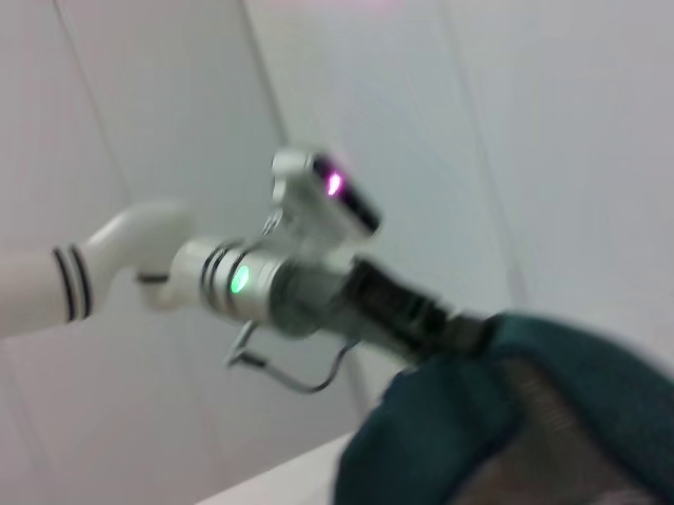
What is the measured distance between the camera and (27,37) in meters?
1.248

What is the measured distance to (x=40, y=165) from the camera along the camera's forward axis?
1.282 meters

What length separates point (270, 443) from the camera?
1.410 meters

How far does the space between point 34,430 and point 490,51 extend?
3.916 feet

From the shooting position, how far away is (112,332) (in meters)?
1.329

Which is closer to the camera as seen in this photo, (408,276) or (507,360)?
(507,360)

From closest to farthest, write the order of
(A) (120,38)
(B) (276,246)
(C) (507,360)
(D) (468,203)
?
(C) (507,360), (B) (276,246), (D) (468,203), (A) (120,38)

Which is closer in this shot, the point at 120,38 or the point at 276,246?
the point at 276,246

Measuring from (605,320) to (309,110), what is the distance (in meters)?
0.688

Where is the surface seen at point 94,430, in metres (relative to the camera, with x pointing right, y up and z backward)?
(-0.523, -0.369, -1.346)

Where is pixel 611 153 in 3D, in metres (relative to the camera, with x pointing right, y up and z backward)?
(0.224, 0.085, -0.539)

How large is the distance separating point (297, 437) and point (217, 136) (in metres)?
0.678

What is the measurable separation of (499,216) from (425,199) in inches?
6.14

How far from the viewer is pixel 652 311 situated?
0.566m

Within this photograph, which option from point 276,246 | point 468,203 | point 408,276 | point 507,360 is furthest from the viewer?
point 408,276

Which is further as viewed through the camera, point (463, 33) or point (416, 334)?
point (463, 33)

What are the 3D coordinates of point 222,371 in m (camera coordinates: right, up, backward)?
(-0.261, -0.252, -1.373)

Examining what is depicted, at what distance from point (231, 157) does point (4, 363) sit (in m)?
0.620

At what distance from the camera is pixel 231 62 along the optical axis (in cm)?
132.2

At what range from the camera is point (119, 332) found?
4.368ft

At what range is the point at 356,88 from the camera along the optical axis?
3.043ft

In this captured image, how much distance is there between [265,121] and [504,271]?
0.757 metres

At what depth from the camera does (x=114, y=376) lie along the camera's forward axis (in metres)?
1.337
